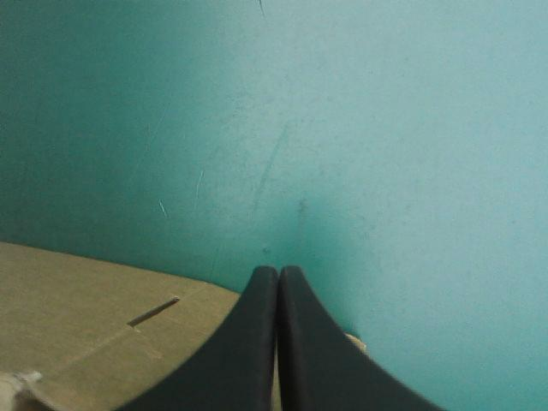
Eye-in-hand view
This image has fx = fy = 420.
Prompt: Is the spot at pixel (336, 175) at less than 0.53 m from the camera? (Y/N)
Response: Y.

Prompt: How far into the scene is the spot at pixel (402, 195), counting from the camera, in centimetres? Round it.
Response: 27

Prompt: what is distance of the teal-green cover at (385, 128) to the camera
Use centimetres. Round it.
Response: 28

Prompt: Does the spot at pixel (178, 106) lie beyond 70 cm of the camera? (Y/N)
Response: N.

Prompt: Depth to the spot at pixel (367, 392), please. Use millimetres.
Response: 64

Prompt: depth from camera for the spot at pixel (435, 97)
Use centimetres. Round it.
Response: 27

